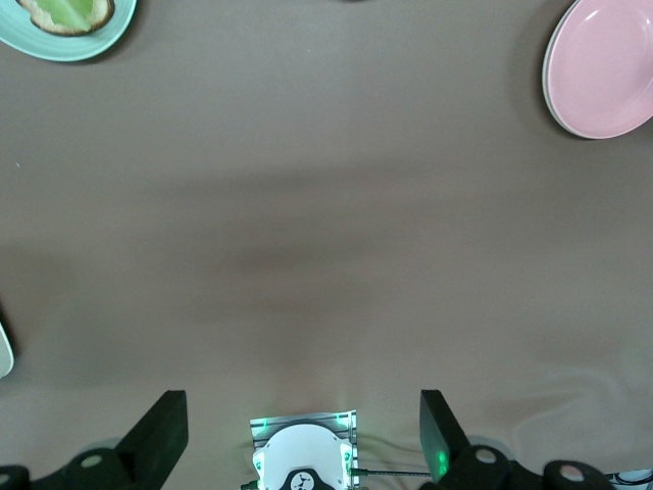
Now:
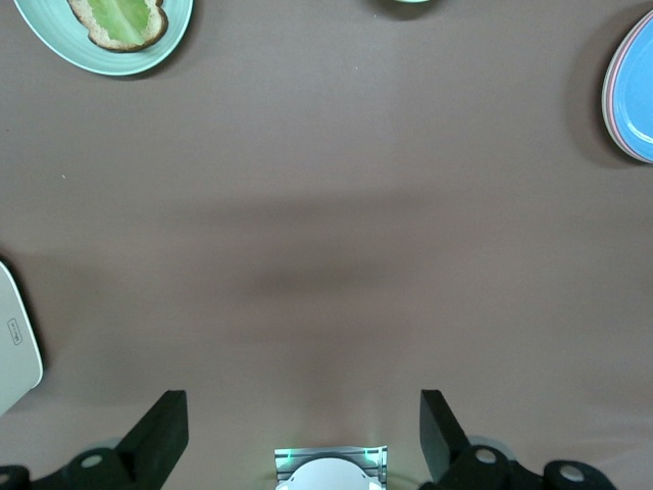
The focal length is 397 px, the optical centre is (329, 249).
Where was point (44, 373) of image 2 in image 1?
[15, 360]
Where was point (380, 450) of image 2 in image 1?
[349, 414]
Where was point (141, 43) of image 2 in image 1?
[87, 28]
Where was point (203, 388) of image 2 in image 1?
[177, 366]
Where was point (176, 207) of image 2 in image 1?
[137, 193]
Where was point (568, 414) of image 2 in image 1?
[520, 371]
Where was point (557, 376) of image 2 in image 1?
[509, 337]
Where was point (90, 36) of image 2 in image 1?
[32, 19]
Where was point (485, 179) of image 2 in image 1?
[436, 156]
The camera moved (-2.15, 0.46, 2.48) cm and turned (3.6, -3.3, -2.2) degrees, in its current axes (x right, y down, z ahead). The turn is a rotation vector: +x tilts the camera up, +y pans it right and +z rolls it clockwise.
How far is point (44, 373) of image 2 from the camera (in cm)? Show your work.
Same point in image 1: (15, 360)
Lens distortion: small
Without the rotation = (15, 360) rotated by (-3.6, 3.3, 2.2) degrees = (41, 370)
Disparity in x = 41 - 44 = -3 px, too small to triangulate
Depth by eye ≈ 61.7 cm
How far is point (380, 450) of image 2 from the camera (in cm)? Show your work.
Same point in image 1: (349, 414)
Lens distortion: small
Without the rotation = (349, 414) rotated by (-3.6, 3.3, 2.2) degrees = (366, 446)
Disparity in x = 366 - 380 = -14 px
Pixels from centre = 366 - 329 = 37 px
Depth = (focal length × move right - pixels from centre × move ahead) / disparity = (397 × (-2.15) - 37 × 2.48) / (-14) = (-853.55 - 91.76) / (-14) = -945.31 / (-14) = 67.5 cm
